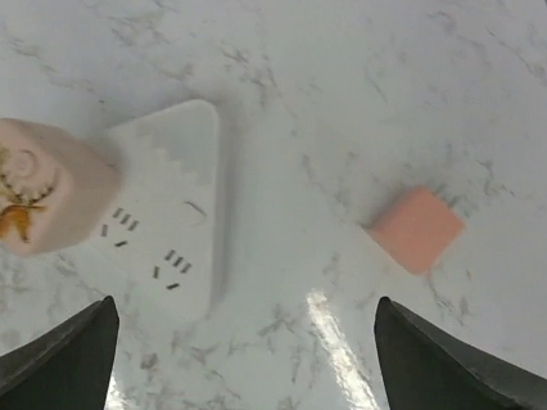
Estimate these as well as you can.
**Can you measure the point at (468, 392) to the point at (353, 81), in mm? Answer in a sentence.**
The estimated distance from the point at (353, 81) to the point at (468, 392) is 297 mm.

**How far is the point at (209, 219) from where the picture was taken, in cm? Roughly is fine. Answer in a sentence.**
The distance between the lens and the point at (209, 219) is 30 cm.

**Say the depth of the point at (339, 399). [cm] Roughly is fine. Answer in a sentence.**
The z-distance from the camera to the point at (339, 399) is 33 cm.

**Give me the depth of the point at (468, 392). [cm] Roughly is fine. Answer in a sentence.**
The distance between the lens and the point at (468, 392) is 9 cm.

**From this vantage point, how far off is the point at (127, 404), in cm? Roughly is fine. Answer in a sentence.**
Relative to the camera, the point at (127, 404) sits at a depth of 32 cm.

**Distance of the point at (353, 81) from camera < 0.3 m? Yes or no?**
No

